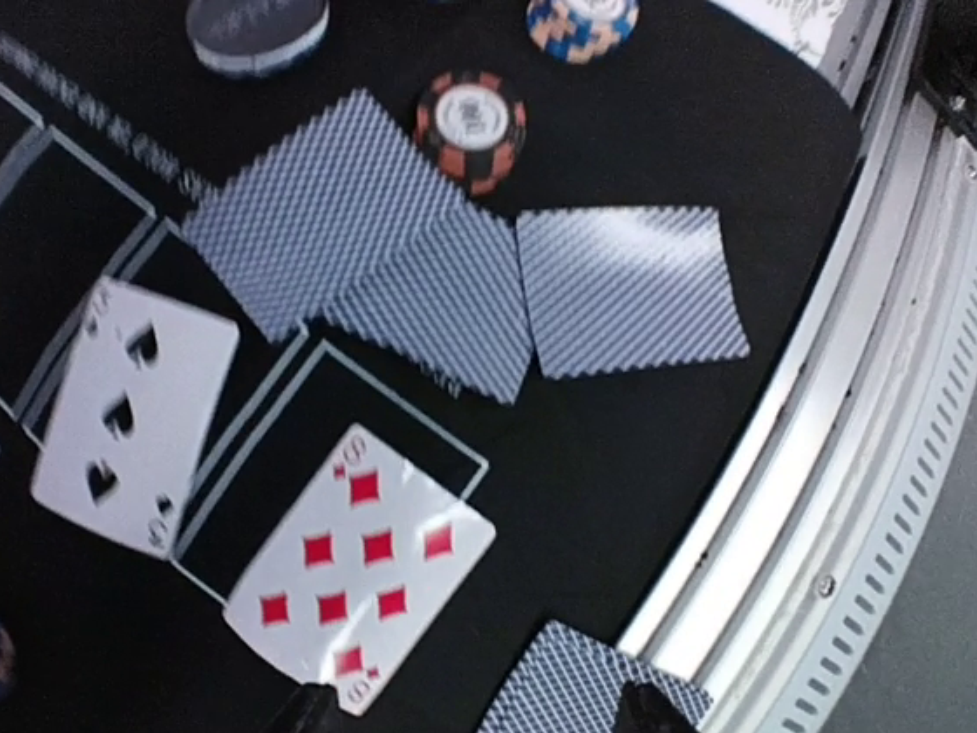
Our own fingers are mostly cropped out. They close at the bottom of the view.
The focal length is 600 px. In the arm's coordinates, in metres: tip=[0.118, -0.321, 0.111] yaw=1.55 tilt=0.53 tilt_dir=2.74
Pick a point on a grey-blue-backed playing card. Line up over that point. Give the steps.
Grey-blue-backed playing card: pixel (628, 283)
Spot straight below the gripper: (416, 578)
Error right in the picture: about 0.080 m
Error up in the picture: about 0.105 m
Picture right, in the arm's axes = (cos(yaw), sin(yaw)) = (cos(1.55), sin(1.55)) = (0.021, 1.000)
Picture up, in the arm's axes = (-sin(yaw), cos(yaw)) = (-1.000, 0.021)
Move = error right * picture right + error up * picture up = 0.080 * (0.021, 1.000) + 0.105 * (-1.000, 0.021) = (-0.103, 0.082) m
New position = tip + move = (0.118, -0.321) + (-0.103, 0.082) = (0.015, -0.239) m
Length of the move = sqrt((-0.103)^2 + 0.082^2) = 0.132 m
Lined up already (within 0.02 m)? 0.132 >= 0.02, so no
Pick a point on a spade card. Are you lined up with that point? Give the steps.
Spade card: pixel (152, 356)
Spot straight below the gripper: (416, 578)
Error right in the picture: about -0.092 m
Error up in the picture: about 0.075 m
Picture right, in the arm's axes = (cos(yaw), sin(yaw)) = (cos(1.55), sin(1.55)) = (0.021, 1.000)
Picture up, in the arm's axes = (-sin(yaw), cos(yaw)) = (-1.000, 0.021)
Move = error right * picture right + error up * picture up = -0.092 * (0.021, 1.000) + 0.075 * (-1.000, 0.021) = (-0.077, -0.090) m
New position = tip + move = (0.118, -0.321) + (-0.077, -0.090) = (0.041, -0.411) m
Length of the move = sqrt((-0.077)^2 + (-0.090)^2) = 0.118 m
Lined up (within 0.02 m)? 0.118 >= 0.02, so no
